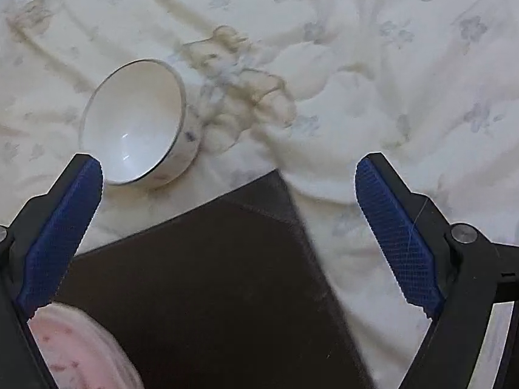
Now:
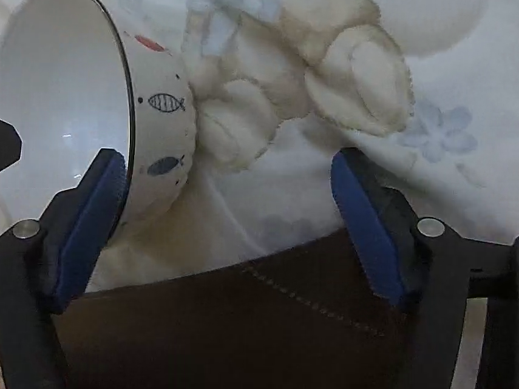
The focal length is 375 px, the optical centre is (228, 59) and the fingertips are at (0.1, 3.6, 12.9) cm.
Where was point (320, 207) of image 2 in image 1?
[259, 164]
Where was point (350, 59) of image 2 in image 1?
[271, 101]
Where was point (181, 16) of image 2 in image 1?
[199, 87]
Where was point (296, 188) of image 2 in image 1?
[247, 158]
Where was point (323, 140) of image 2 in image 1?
[258, 136]
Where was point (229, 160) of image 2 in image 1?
[216, 150]
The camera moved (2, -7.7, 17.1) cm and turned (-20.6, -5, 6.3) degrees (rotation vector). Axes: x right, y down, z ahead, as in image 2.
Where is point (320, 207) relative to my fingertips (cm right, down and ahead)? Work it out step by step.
In image 1: (259, 164)
Lens distortion: large, but it has little effect on this depth
Corrected for the turn = (259, 164) rotated by (20.6, 5, -6.3) degrees = (295, 21)
Parallax in y = 21 - 207 = -186 px
Pixels from centre = 21 - 59 = -38 px
Depth = (focal length * move down - pixels from centre * move ahead) / parallax = (375 * (-7.7) - (-38) * 17.1) / (-186) = (-2887.5 - (-649.8)) / (-186) = -2237.7 / (-186) = 12.0 cm
Right of the camera ≈ 3.2 cm
Down from the camera ≈ 5.2 cm
Offset = (right, down, depth) - fingertips = (3.2, 5.2, 12.0) - (0.1, 3.6, 12.9) = (3.1, 1.6, -0.9) cm
Would the fingertips close on that exact spot? maybe
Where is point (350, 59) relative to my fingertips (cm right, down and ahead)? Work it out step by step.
In image 1: (271, 101)
Lens distortion: small
Corrected for the turn = (271, 101) rotated by (20.6, 5, -6.3) degrees = (303, -43)
Parallax in y = -43 - 59 = -102 px
Pixels from centre = -43 - 59 = -102 px
Depth = (focal length * move down - pixels from centre * move ahead) / parallax = (375 * (-7.7) - (-102) * 17.1) / (-102) = (-2887.5 - (-1744.2)) / (-102) = -1143.3 / (-102) = 11.2 cm
Right of the camera = (x - centre x) * depth / focal length = (350 - 228) * 11.2 / 375 = 3.6 cm
Down from the camera = (y - centre y) * depth / focal length = (59 - 59) * 11.2 / 375 = 0.0 cm
Offset = (right, down, depth) - fingertips = (3.6, 0.0, 11.2) - (0.1, 3.6, 12.9) = (3.5, -3.6, -1.7) cm
Would the fingertips close on that exact spot? no
